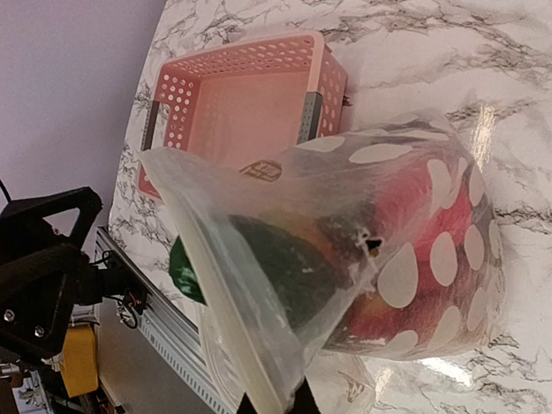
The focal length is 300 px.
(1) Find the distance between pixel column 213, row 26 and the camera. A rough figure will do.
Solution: Estimated at 0.47 m.
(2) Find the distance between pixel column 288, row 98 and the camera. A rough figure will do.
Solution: Estimated at 0.37 m.
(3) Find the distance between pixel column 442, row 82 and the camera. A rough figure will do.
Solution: Estimated at 0.26 m.
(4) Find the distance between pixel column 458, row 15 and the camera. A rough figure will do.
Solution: Estimated at 0.24 m.
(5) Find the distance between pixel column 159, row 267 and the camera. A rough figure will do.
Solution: Estimated at 0.54 m.
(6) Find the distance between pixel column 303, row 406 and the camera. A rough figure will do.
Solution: Estimated at 0.06 m.
